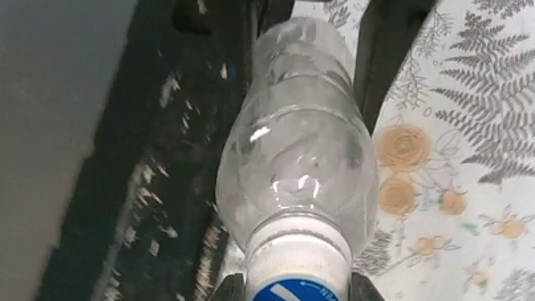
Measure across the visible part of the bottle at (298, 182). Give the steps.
Real span ~ 5.8 cm
Endpoints: (218, 169), (379, 196)
Apparent span = sqrt((379 - 218)**2 + (196 - 169)**2) = 163 px
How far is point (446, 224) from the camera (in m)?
0.367
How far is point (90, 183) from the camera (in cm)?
42.5
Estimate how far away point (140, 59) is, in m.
0.466
